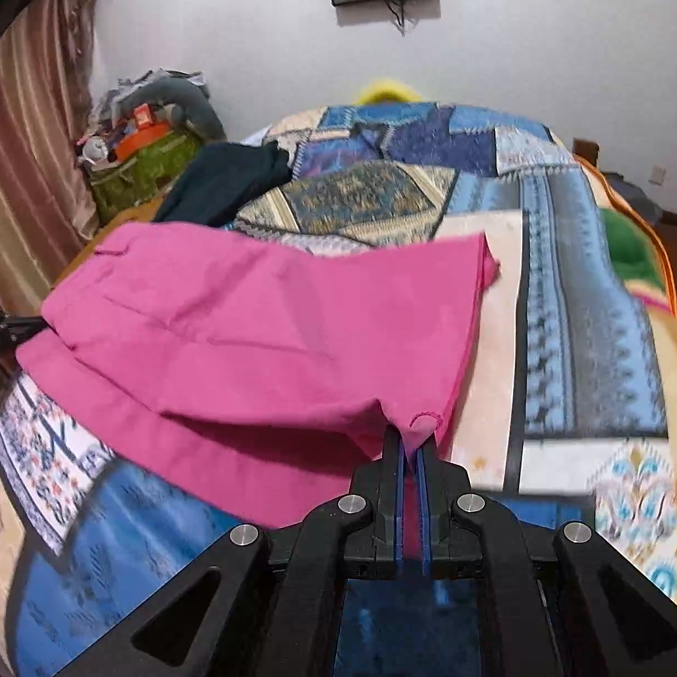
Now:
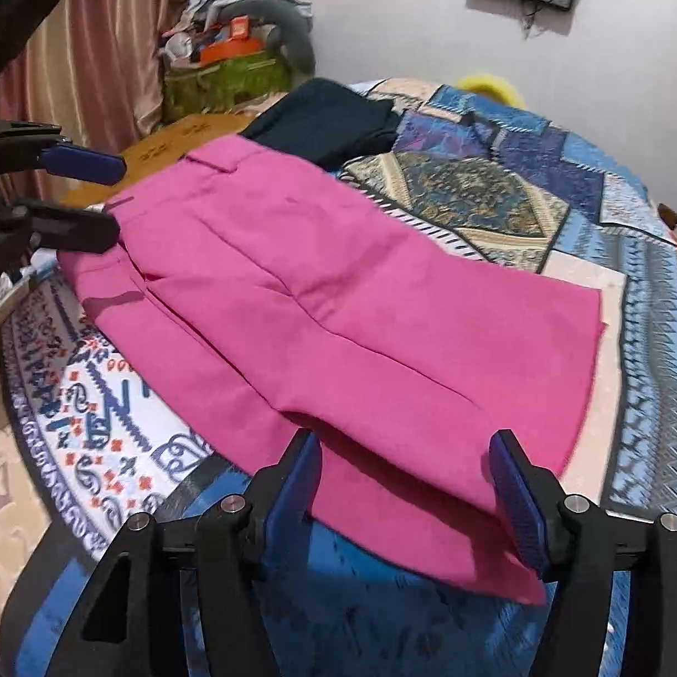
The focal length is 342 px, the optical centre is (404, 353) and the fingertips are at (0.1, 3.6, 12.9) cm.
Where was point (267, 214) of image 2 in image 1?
[150, 274]
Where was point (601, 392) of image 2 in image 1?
[496, 325]
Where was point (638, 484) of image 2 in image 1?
[556, 404]
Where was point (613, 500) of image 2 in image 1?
[528, 430]
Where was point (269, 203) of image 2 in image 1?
[152, 265]
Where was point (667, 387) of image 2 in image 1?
[585, 297]
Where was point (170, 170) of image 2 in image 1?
[83, 265]
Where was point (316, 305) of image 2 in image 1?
[185, 328]
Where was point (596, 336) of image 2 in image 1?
[479, 277]
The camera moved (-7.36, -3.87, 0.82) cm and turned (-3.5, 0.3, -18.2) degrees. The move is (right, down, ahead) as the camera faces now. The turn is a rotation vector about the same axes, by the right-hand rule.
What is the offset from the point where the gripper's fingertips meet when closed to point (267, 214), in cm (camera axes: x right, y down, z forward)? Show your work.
In image 1: (150, 274)
Lens distortion: too large to triangulate
Estimated depth ≈ 16.9 cm
Right of the camera ≈ -7.6 cm
Down from the camera ≈ -7.8 cm
From the fingertips = (right, down, depth) − fingertips = (-7.6, -7.8, 16.9) − (0.1, 3.6, 12.9) = (-7.7, -11.4, 4.0) cm
If I closed now, would that point be between the fingertips? no
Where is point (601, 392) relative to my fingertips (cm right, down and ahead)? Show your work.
In image 1: (496, 325)
Lens distortion: too large to triangulate
Estimated depth ≈ 21.0 cm
Right of the camera ≈ 13.8 cm
Down from the camera ≈ 2.7 cm
From the fingertips = (right, down, depth) − fingertips = (13.8, 2.7, 21.0) − (0.1, 3.6, 12.9) = (13.7, -0.9, 8.1) cm
If I closed now, would that point be between the fingertips? no
